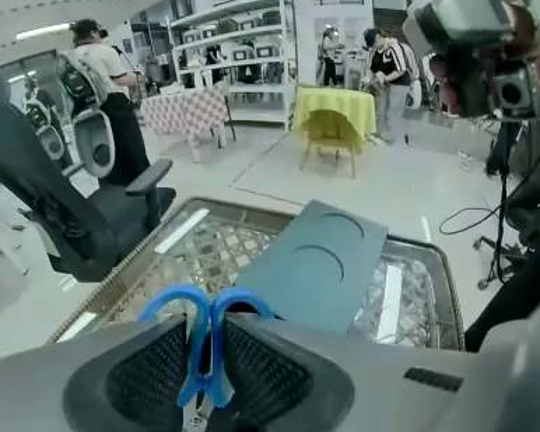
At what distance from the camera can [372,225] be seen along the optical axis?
372 mm

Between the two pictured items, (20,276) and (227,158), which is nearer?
(20,276)

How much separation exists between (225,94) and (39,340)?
9.392 ft

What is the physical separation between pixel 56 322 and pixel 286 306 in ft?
4.521

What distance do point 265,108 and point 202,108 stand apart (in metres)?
1.619

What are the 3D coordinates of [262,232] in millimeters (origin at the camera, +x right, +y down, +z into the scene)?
(-16, 37, 466)

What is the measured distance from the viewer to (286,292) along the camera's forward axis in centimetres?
27.3

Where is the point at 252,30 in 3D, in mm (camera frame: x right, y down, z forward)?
(-74, -2469, 2281)

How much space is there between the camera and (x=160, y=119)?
80.92 inches

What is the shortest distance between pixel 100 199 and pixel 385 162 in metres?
2.574

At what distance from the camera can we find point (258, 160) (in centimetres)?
227.5

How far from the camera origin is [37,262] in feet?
3.225

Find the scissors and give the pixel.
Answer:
(192, 368)

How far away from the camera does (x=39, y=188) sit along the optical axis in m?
0.353

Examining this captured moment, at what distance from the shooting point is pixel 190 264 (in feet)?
1.262

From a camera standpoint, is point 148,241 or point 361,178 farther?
point 361,178

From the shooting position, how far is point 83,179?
6.747 feet

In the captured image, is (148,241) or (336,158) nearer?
(148,241)
